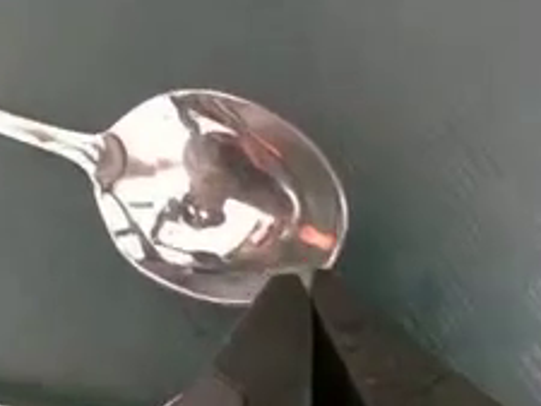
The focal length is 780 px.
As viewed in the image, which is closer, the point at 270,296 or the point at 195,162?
the point at 270,296

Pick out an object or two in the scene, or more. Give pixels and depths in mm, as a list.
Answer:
- spoon (224,195): 142 mm

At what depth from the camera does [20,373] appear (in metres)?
0.149

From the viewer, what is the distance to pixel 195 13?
14.7 cm

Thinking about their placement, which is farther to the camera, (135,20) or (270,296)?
(135,20)

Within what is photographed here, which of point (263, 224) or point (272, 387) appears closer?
point (272, 387)

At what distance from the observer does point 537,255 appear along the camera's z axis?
0.133 m

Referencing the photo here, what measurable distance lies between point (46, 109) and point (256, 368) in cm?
9.4

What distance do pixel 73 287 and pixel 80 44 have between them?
0.156ft

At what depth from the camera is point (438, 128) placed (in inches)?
5.41

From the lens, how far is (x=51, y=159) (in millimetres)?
151

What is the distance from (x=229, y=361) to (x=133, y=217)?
0.073m

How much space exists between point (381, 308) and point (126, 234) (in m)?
0.049

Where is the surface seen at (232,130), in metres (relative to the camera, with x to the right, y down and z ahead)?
(-0.007, -0.013, 0.143)

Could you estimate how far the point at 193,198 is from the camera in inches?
5.64

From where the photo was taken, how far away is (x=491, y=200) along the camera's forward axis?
135 mm

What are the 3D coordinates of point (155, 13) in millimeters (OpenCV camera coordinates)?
(-23, -37, 149)

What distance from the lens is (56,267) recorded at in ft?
0.490
